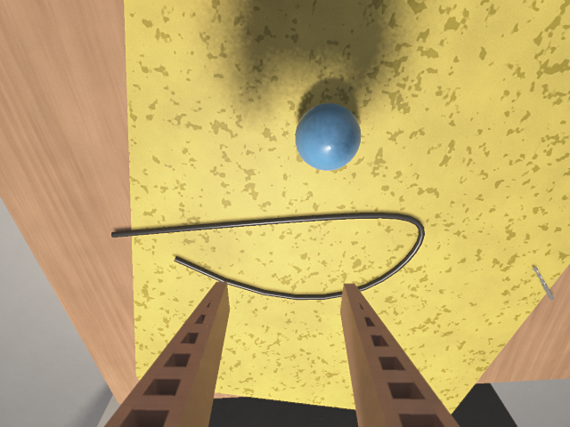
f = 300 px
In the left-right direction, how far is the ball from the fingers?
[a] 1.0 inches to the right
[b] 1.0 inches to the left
a
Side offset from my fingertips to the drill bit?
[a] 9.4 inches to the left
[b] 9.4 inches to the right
b
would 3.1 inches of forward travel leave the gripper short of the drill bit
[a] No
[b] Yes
b
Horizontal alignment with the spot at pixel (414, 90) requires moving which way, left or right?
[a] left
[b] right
b
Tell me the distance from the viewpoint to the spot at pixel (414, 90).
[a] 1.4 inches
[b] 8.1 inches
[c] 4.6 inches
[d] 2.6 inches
b
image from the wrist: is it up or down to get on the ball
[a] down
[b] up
b
